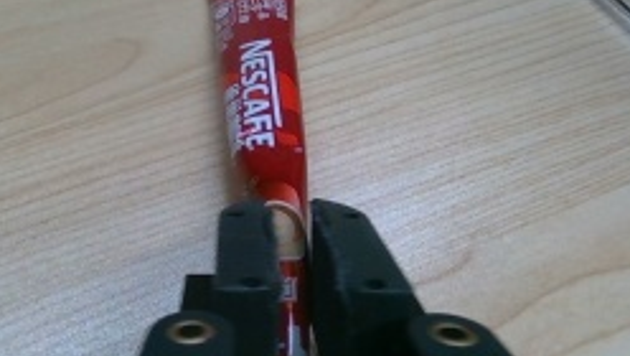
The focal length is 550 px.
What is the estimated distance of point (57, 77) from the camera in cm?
13.9

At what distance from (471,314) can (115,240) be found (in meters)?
0.08

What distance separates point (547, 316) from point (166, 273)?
0.09 metres

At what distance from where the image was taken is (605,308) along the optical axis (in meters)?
0.13

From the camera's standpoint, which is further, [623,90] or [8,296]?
[623,90]

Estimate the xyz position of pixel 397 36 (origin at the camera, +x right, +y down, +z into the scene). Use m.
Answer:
(0.024, -0.043, 0.178)

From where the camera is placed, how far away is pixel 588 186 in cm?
15.6

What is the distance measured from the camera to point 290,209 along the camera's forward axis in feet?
0.35

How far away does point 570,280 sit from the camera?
13.6 centimetres

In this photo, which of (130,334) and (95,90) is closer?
(130,334)

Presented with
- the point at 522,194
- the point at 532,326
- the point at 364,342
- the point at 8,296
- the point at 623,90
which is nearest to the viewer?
the point at 364,342

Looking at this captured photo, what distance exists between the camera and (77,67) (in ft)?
0.47

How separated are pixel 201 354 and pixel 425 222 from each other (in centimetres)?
8.4

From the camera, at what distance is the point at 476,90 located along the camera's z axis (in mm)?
170

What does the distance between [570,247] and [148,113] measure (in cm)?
10.9

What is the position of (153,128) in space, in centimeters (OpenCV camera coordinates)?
(-4.1, -1.3, 13.6)

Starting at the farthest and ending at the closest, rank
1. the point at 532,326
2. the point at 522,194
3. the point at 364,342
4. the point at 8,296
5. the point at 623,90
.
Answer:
the point at 623,90, the point at 522,194, the point at 532,326, the point at 8,296, the point at 364,342

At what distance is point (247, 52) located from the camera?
0.14 m

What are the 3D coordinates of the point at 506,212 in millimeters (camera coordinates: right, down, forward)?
(47, 9, 145)

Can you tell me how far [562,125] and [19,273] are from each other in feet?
0.49

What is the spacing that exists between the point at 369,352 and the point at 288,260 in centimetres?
2.8

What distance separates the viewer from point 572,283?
13.6 cm
